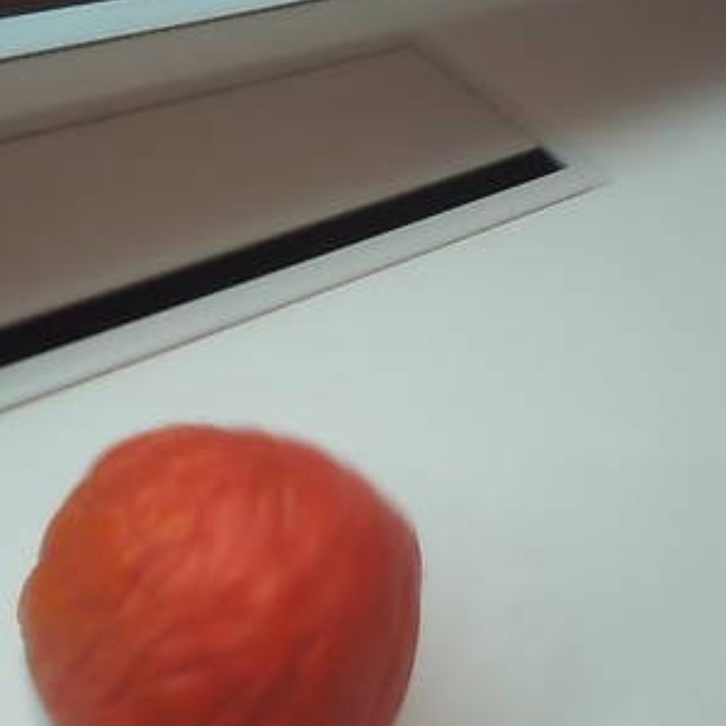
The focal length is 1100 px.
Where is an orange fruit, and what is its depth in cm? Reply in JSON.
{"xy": [222, 593], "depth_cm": 17.4}
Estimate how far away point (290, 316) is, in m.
0.327
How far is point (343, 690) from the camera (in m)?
0.182
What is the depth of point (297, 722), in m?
0.179
